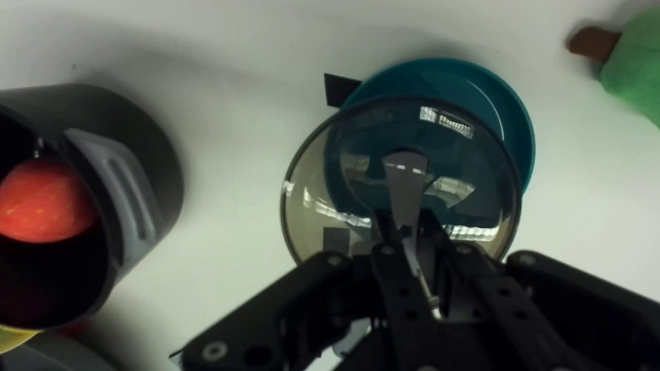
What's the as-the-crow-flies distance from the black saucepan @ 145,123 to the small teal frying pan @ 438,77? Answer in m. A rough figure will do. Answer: 0.17 m
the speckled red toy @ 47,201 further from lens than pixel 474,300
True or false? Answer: True
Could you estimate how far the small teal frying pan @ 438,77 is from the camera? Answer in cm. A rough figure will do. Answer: 20 cm
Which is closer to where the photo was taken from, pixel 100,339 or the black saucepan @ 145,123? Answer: The black saucepan @ 145,123
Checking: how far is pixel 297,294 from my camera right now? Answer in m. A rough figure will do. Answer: 0.10 m
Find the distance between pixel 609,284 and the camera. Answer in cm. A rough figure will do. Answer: 11 cm
